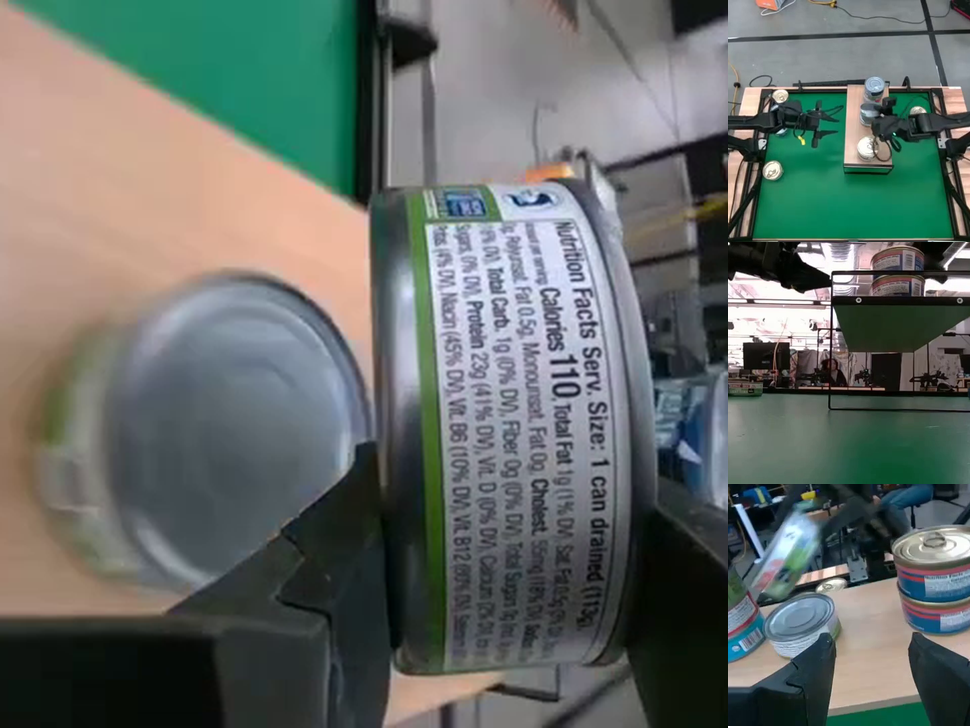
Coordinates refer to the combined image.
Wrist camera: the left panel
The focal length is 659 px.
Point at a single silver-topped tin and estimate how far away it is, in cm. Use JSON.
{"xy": [197, 435], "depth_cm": 14.5}
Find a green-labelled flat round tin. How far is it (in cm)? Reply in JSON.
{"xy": [514, 425], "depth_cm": 8.3}
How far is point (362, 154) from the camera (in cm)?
49.9
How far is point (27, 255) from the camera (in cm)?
15.0
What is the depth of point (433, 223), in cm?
9.3
